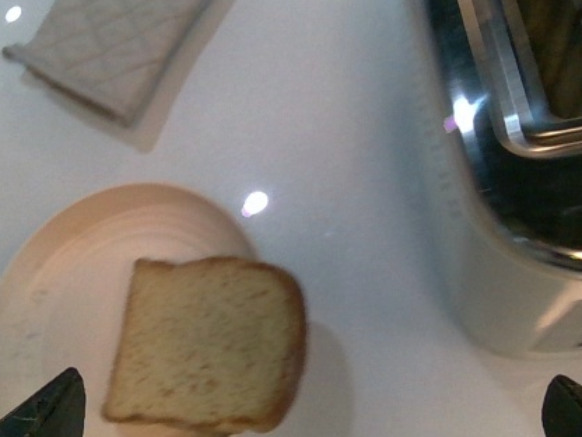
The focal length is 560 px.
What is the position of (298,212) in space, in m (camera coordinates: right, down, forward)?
(0.005, -0.004, 0.421)

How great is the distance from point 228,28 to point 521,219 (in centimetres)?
39.4

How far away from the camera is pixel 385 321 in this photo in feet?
1.218

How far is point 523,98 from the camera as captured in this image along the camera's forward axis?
202 millimetres

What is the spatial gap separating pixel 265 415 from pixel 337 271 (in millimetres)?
127

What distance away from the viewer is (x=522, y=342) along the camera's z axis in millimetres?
296

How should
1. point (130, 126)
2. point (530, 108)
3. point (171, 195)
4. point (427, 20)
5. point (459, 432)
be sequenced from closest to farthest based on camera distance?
point (530, 108)
point (427, 20)
point (459, 432)
point (171, 195)
point (130, 126)

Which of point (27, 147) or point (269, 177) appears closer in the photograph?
point (269, 177)

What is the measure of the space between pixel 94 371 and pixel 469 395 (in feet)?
0.841

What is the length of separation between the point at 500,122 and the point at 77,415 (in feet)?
0.551

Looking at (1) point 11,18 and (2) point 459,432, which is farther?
(1) point 11,18

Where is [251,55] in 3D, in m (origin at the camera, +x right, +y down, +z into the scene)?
(-0.035, -0.141, 0.497)

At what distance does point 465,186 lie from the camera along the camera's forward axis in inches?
8.01

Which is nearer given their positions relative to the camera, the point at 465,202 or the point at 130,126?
the point at 465,202

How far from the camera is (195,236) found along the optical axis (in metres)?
0.416

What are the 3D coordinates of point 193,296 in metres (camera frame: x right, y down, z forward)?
(-0.064, 0.051, 0.359)

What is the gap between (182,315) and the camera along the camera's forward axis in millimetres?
357

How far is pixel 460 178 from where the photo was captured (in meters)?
0.205

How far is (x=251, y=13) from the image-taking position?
518 millimetres

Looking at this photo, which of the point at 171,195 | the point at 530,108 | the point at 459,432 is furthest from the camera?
the point at 171,195

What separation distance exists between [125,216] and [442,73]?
28.8 cm

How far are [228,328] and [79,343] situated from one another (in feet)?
0.452

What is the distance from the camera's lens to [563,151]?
0.624 ft
